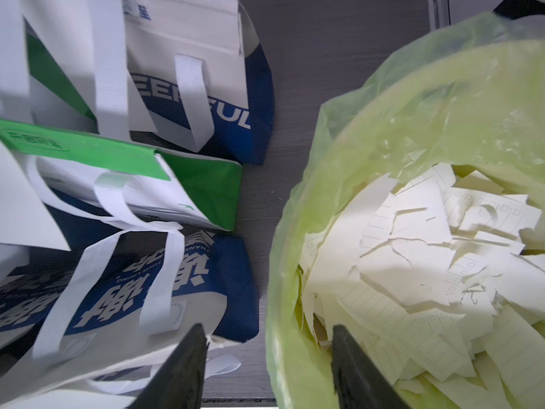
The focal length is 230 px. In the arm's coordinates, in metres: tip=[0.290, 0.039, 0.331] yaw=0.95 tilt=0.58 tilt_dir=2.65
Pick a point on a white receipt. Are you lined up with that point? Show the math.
White receipt: pixel (540, 378)
Spot straight below the gripper: (279, 320)
Error right in the image: about 0.197 m
Error up in the image: about -0.063 m
Image right, in the arm's axes = (cos(yaw), sin(yaw)) = (cos(0.95), sin(0.95)) = (0.582, 0.813)
Image up, in the arm's axes = (-sin(yaw), cos(yaw)) = (-0.813, 0.582)
Move = error right * image right + error up * image up = 0.197 * (0.582, 0.813) + (-0.063) * (-0.813, 0.582) = (0.166, 0.123) m
Goal = tip + move = (0.290, 0.039) + (0.166, 0.123) = (0.456, 0.162) m
Distance to move = sqrt(0.166^2 + 0.123^2) = 0.207 m
Lined up (within 0.02 m)? 0.207 >= 0.02, so no
